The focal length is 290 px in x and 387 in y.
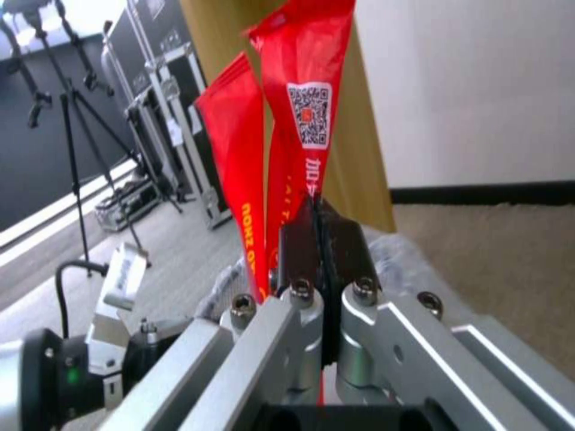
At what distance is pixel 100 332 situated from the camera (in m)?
0.217

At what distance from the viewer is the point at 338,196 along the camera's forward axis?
0.551 meters

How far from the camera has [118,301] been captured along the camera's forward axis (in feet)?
0.740
